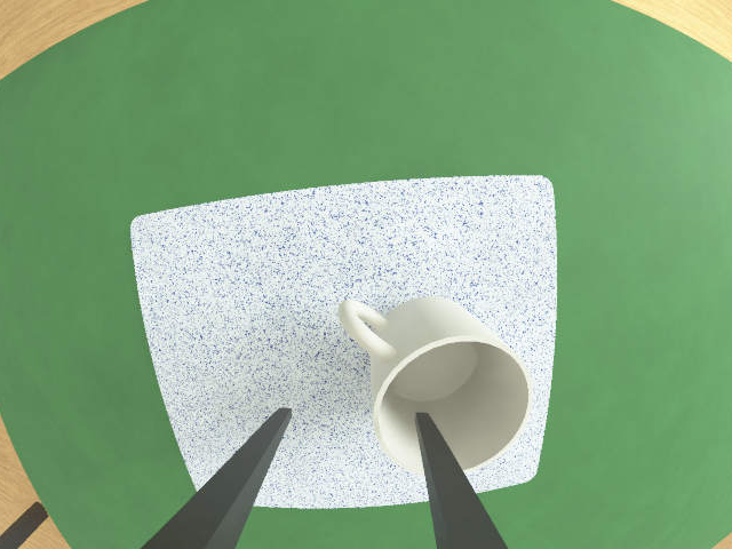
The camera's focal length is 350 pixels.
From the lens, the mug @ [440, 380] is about 10.3 in away.
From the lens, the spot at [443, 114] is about 9.4 in away.
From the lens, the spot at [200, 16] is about 8.7 in away.
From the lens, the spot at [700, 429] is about 11.4 in away.
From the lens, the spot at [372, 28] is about 8.9 in away.
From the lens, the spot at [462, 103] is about 9.3 in away.
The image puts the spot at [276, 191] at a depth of 9.7 in.
